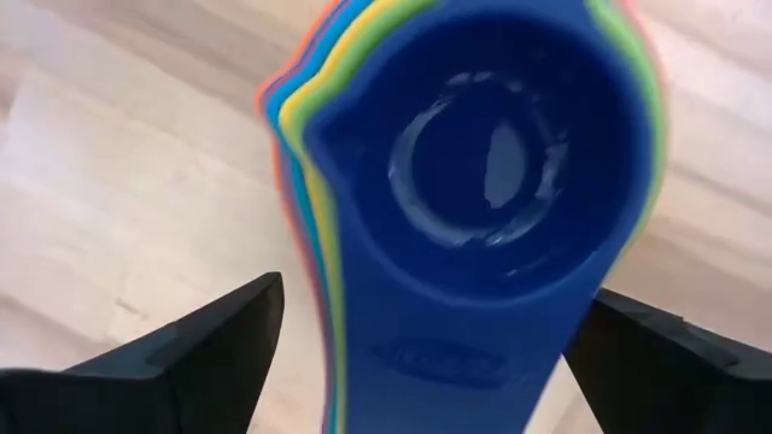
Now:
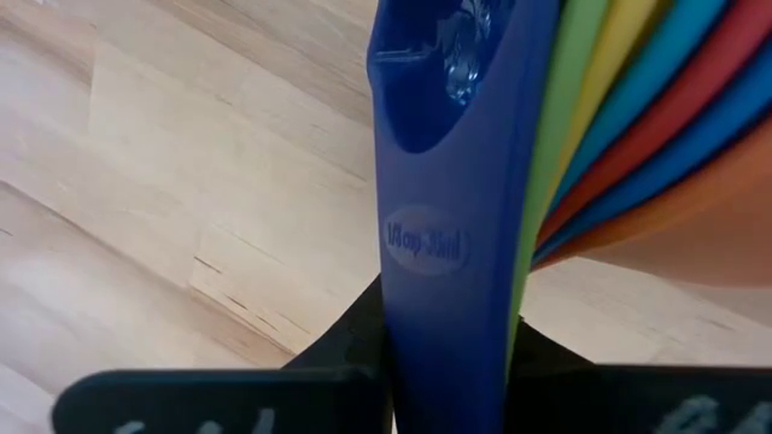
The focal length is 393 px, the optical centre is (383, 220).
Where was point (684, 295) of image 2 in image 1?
hidden
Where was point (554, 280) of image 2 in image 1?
hidden
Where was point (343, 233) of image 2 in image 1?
[290, 263]
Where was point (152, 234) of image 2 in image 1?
[65, 278]
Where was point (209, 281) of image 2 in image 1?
[131, 329]
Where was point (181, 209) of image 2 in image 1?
[106, 246]
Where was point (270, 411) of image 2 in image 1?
on the gripper
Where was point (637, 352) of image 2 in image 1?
hidden
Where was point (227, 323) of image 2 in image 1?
hidden
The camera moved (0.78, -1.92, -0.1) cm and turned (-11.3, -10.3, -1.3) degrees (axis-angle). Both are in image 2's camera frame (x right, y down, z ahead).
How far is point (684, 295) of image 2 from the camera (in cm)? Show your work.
Same point in image 1: hidden, so can't triangulate
Estimated depth ≈ 12.7 cm
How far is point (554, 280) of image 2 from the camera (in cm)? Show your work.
Same point in image 1: hidden, so can't triangulate
Estimated depth ≈ 13.7 cm
